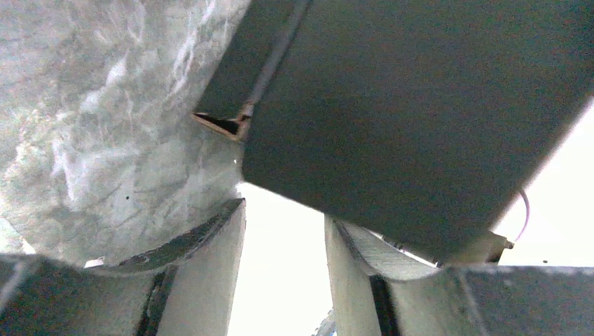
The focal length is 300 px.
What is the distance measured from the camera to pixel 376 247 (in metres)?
0.088

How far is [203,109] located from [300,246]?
14.4 cm

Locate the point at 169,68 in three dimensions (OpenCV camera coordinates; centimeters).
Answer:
(-4.2, -3.4, 9.9)

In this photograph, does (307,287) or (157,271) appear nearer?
(157,271)

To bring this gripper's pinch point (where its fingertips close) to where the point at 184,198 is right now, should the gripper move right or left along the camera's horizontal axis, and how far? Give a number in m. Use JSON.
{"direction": "left", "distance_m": 0.040}

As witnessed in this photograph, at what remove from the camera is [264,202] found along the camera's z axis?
169 mm

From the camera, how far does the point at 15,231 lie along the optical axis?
81mm

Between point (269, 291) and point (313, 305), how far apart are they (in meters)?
0.106

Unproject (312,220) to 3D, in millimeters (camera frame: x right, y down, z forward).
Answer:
(12, 37, 225)

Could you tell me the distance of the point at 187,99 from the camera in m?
0.109

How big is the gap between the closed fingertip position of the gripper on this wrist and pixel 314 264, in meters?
0.130

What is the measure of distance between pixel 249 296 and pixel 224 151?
0.108 m

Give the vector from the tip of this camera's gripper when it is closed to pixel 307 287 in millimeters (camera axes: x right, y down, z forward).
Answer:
(16, 87, 118)

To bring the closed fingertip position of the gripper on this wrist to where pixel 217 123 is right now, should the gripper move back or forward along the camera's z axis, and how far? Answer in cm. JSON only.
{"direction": "back", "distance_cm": 4.0}

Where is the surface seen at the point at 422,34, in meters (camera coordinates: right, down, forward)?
(0.033, -0.035, 0.078)

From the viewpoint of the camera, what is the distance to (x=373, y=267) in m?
0.071

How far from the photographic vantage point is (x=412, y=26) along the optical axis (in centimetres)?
7.9

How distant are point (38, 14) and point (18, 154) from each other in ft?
0.114

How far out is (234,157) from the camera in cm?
13.8

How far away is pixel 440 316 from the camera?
0.039 metres

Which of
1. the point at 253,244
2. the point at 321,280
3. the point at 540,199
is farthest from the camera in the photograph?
the point at 540,199

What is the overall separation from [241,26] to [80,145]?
6.9 centimetres

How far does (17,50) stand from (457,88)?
4.12 inches

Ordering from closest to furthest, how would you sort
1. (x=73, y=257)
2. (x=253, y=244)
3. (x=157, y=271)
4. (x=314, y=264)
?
(x=157, y=271) < (x=73, y=257) < (x=253, y=244) < (x=314, y=264)

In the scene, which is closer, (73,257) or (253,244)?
(73,257)

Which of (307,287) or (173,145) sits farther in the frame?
(307,287)

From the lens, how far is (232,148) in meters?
0.135
